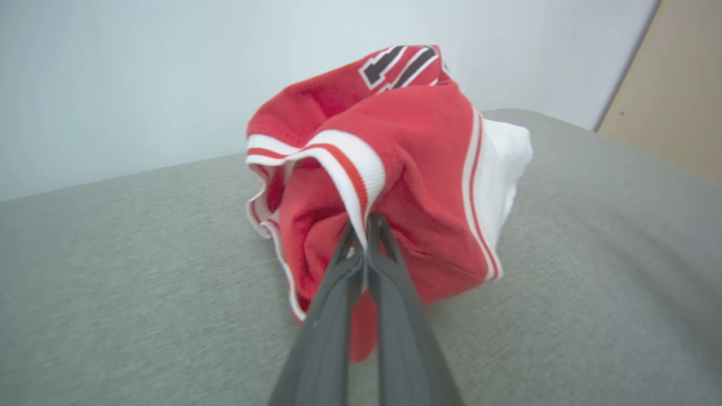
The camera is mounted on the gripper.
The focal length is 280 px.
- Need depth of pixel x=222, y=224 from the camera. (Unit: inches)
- It's 8 in away.
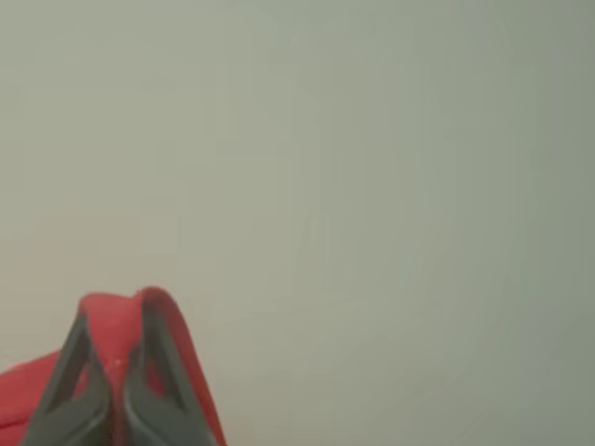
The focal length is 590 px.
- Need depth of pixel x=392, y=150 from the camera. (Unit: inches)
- It's 13 in away.
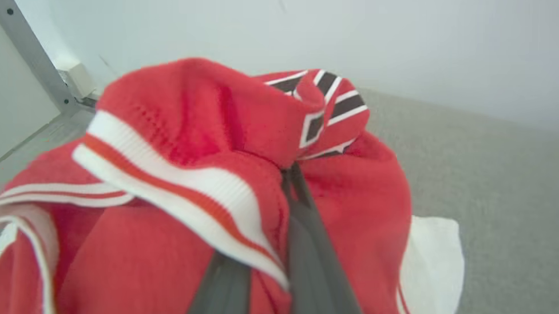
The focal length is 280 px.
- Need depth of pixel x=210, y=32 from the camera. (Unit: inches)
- It's 19 in away.
